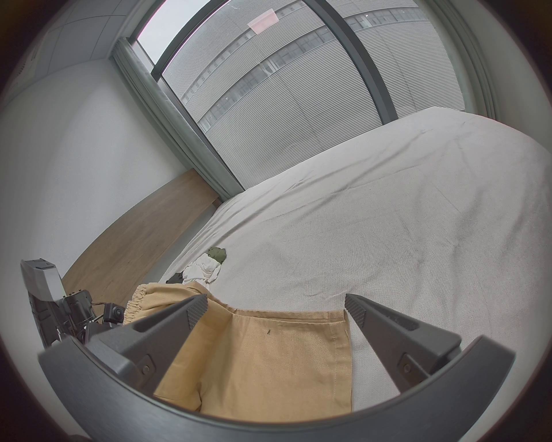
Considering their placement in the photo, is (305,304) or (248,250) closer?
(305,304)

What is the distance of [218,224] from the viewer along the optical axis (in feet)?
3.090

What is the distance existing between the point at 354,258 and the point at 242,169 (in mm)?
1289

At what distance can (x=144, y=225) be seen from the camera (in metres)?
0.821

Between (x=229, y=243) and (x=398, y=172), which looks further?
(x=229, y=243)

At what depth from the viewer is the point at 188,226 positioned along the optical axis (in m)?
1.096

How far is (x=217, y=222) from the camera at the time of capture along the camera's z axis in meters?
0.986

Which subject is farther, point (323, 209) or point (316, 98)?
point (316, 98)

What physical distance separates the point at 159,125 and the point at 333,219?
1642 mm

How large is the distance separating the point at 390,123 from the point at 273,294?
1.078 m

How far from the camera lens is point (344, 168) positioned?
0.529m

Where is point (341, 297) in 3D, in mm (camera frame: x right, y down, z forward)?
(101, 113, 200)

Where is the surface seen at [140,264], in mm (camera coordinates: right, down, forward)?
(-858, 264, 724)

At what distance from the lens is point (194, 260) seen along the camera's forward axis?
66.9 centimetres

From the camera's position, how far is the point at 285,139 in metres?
1.079

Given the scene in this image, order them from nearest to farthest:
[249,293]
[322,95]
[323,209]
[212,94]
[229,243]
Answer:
[249,293], [323,209], [229,243], [322,95], [212,94]

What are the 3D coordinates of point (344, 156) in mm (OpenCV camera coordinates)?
(329, -313, 634)

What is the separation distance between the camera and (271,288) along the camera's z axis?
0.983ft

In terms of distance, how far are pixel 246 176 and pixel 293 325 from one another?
132.2 cm

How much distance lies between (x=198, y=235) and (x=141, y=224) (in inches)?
16.37

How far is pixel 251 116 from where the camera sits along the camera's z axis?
1.028 m

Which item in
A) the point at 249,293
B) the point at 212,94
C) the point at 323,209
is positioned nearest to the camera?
the point at 249,293

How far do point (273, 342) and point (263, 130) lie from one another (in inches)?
50.22
